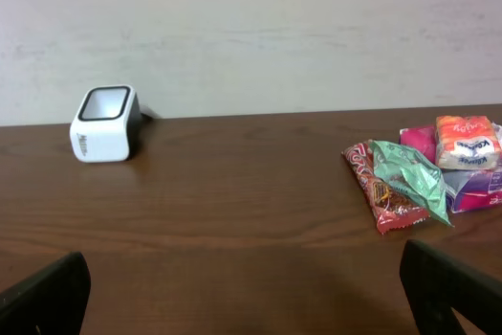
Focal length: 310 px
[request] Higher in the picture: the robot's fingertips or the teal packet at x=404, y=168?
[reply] the teal packet at x=404, y=168
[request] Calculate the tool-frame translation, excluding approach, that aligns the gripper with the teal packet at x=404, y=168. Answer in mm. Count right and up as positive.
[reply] (187, -80)
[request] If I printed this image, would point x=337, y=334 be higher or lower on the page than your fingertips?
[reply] lower
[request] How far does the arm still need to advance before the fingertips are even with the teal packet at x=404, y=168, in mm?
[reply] 242
